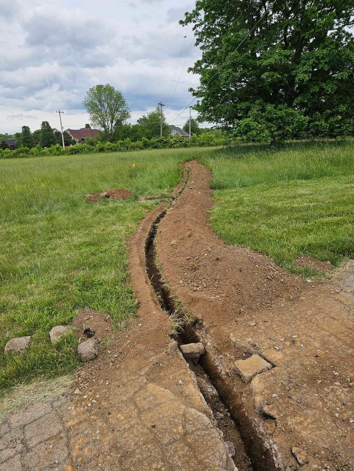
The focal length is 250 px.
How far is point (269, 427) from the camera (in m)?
1.918
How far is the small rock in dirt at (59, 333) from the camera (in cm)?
276.0
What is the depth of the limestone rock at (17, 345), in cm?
263.3
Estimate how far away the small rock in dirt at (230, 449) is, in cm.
191.4
